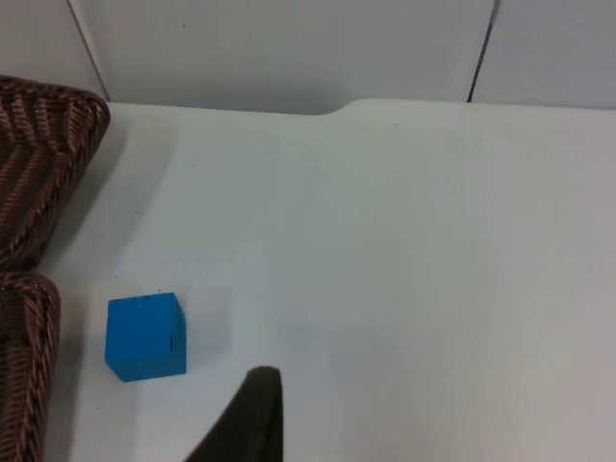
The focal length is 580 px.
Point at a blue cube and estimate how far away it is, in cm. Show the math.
Location: (146, 326)
Opposite edges: (139, 296), (149, 377)
Size in pixels = sqrt((149 - 139)^2 + (377 - 296)^2) = 82 px
True size: about 6.5 cm
Depth = focal length * true size / size in pixels = 580 * 6.5 / 82 = 46.0 cm
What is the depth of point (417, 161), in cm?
58.6
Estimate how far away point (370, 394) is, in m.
0.461
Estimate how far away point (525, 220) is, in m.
0.544
